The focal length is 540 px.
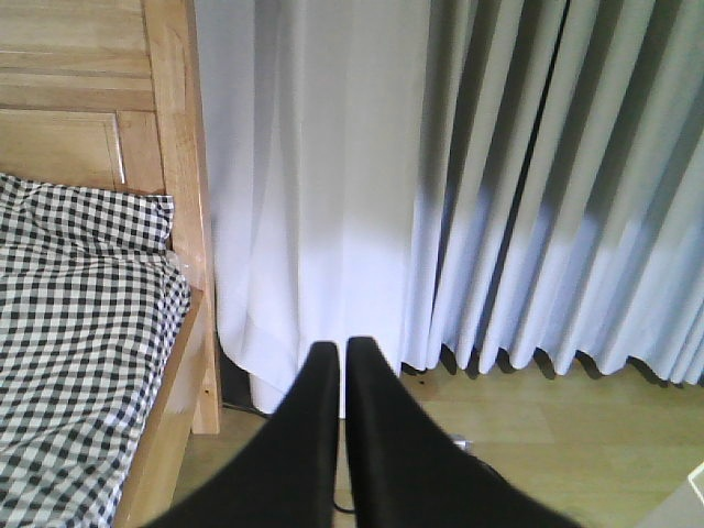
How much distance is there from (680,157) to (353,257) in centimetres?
73.7

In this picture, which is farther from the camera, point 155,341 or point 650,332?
point 650,332

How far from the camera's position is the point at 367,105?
995 millimetres

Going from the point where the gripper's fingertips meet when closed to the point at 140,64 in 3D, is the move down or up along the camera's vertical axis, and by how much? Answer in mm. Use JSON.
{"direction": "up", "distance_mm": 304}

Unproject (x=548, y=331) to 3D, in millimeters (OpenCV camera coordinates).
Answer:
(542, 230, 1459)

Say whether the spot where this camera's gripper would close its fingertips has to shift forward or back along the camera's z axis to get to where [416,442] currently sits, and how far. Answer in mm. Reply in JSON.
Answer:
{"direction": "back", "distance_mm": 40}

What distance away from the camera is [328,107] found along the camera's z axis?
0.98 metres

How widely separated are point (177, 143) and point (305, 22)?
0.929 ft

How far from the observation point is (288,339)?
1165 millimetres

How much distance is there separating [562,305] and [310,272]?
27.89 inches

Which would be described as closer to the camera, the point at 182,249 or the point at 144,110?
the point at 144,110

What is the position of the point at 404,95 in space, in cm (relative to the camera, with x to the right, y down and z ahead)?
(11.2, -26.5, 98.4)

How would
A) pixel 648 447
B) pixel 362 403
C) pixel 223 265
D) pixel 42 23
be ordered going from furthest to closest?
1. pixel 648 447
2. pixel 223 265
3. pixel 42 23
4. pixel 362 403

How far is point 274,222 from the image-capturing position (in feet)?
3.51

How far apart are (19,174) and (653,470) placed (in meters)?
1.41

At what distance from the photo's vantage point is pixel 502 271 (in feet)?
4.21

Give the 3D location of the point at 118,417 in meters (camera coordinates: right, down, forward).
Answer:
(-0.256, 0.199, 0.641)

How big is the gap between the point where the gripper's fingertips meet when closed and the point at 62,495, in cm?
55.2

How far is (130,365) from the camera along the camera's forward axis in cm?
69.5

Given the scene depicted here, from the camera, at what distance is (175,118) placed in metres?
0.88

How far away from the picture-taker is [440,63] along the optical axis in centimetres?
105.2

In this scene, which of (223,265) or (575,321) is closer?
(223,265)

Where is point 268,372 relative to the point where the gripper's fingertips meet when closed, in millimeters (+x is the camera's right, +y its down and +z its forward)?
(-157, 250, 1085)

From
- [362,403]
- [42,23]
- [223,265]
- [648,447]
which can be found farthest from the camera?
[648,447]

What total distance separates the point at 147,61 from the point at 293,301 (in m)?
0.52

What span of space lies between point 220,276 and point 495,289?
642 millimetres

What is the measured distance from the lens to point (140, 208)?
0.93m
